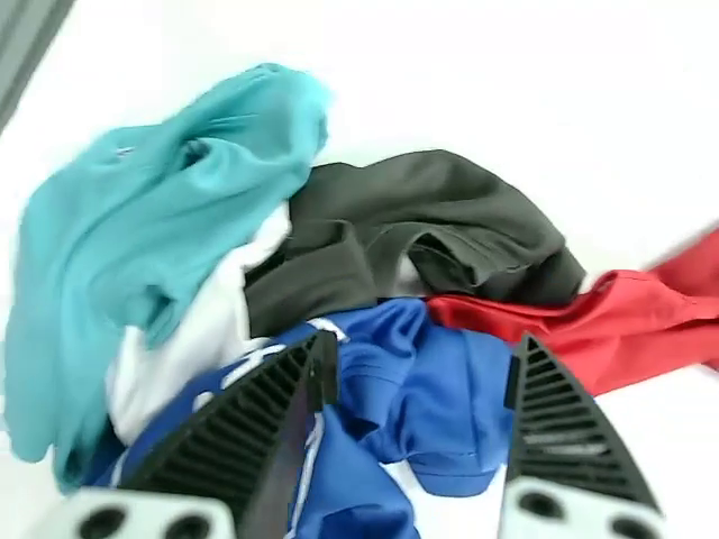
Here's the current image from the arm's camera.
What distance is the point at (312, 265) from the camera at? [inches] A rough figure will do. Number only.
8
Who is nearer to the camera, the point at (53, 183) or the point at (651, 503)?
point at (651, 503)
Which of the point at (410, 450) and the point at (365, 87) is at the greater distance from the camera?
point at (365, 87)
